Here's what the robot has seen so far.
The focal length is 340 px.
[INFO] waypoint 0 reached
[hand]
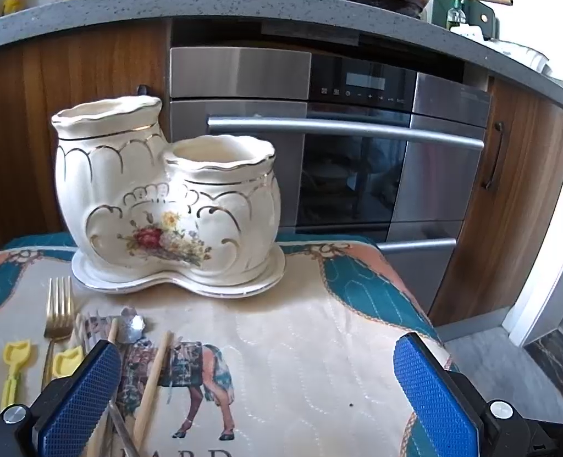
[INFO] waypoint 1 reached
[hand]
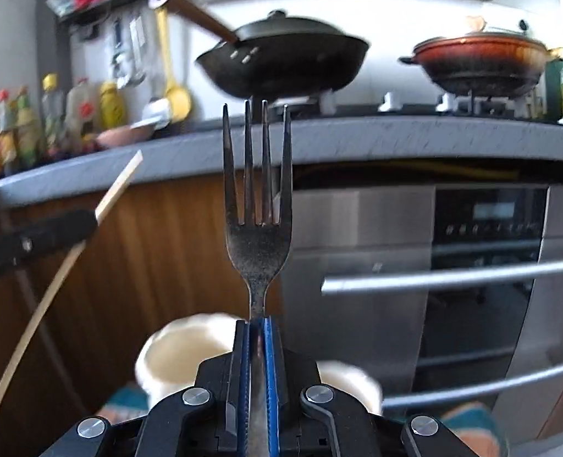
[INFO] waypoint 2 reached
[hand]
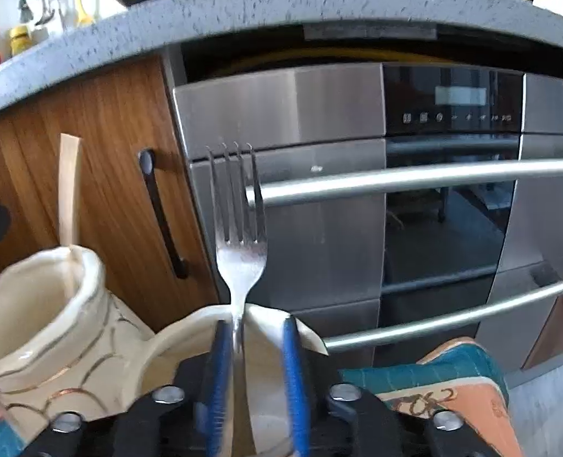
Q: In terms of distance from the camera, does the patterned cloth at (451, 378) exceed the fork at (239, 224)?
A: Yep.
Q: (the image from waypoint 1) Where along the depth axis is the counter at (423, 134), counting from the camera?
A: ~34.5 cm.
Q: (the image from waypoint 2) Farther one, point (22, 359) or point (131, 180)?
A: Point (131, 180).
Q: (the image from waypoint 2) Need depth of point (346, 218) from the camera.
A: ~36.6 cm.
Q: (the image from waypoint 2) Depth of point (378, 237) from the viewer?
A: ~38.1 cm.
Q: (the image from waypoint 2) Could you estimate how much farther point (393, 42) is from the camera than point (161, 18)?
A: ~15.0 cm.
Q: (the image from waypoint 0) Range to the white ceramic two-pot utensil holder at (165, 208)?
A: ~21.9 cm.
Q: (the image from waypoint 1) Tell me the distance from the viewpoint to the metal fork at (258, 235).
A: ~12.4 cm.
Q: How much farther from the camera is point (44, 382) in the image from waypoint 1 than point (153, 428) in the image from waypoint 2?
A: 43.0 cm.
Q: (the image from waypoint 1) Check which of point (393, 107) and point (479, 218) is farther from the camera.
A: Point (393, 107).
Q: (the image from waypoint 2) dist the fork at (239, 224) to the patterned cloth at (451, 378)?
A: ~19.5 cm.
